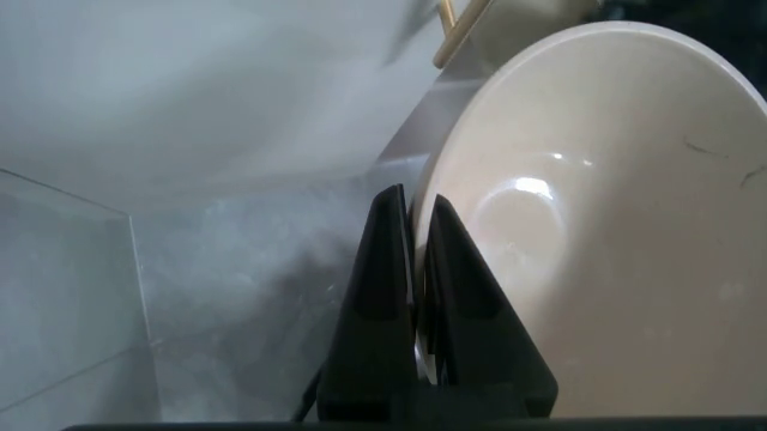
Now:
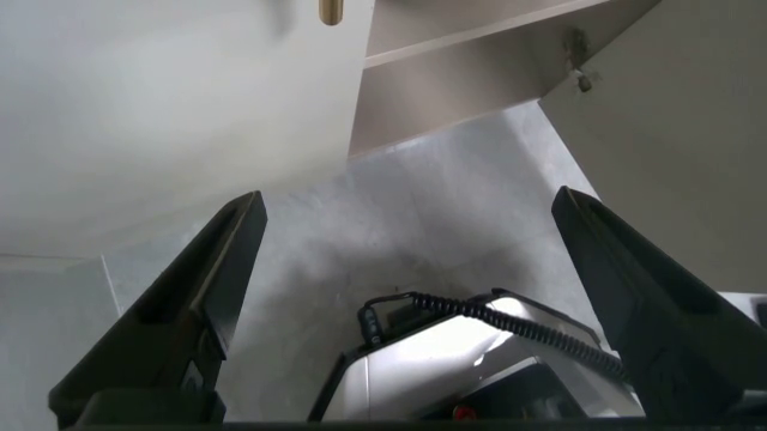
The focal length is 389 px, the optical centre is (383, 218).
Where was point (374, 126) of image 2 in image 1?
[398, 137]
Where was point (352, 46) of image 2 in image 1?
[425, 77]
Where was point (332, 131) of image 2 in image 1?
[376, 136]
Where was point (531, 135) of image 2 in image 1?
hidden
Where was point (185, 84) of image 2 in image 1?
[309, 87]
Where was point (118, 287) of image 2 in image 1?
[141, 249]
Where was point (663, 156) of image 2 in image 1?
hidden
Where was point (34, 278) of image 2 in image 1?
[85, 226]
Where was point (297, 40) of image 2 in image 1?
[395, 68]
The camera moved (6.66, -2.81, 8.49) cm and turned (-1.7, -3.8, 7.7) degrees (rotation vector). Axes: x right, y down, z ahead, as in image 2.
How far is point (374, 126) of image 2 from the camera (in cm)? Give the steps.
In image 1: (398, 137)
Lens distortion: small
Without the rotation = (398, 137) rotated by (1.7, 3.8, -7.7) degrees = (412, 122)
Disparity in x = 412 - 374 = 38 px
Pixels from centre = 412 - 383 = 29 px
Depth = (focal length * move right - pixels from centre * move ahead) / disparity = (389 * 6.66 - 29 * 8.49) / 38 = (2590.74 - 246.21) / 38 = 2344.53 / 38 = 61.7 cm
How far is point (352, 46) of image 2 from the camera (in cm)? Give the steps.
In image 1: (425, 77)
Lens distortion: small
Without the rotation = (425, 77) rotated by (1.7, 3.8, -7.7) degrees = (431, 56)
Disparity in x = 431 - 352 = 79 px
Pixels from centre = 431 - 383 = 48 px
Depth = (focal length * move right - pixels from centre * move ahead) / disparity = (389 * 6.66 - 48 * 8.49) / 79 = (2590.74 - 407.52) / 79 = 2183.22 / 79 = 27.6 cm
